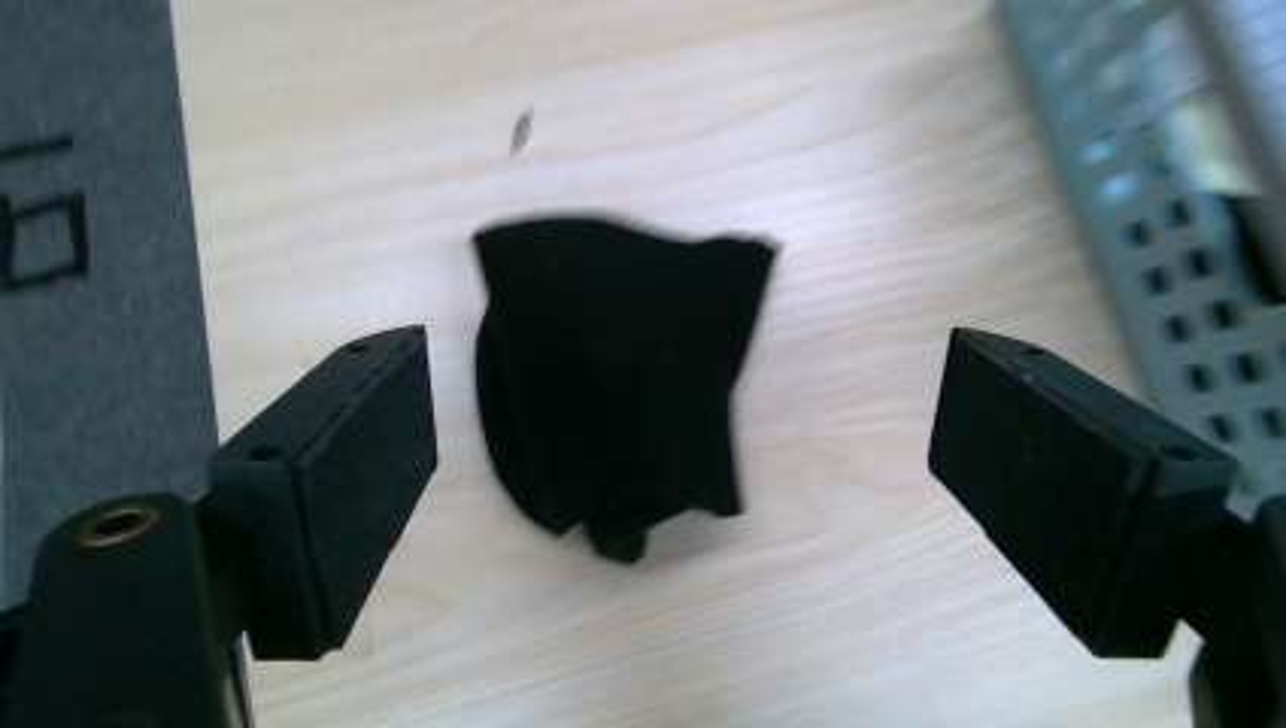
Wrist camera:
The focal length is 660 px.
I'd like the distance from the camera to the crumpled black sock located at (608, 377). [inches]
~8.0 in

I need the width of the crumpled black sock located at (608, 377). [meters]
~0.079 m

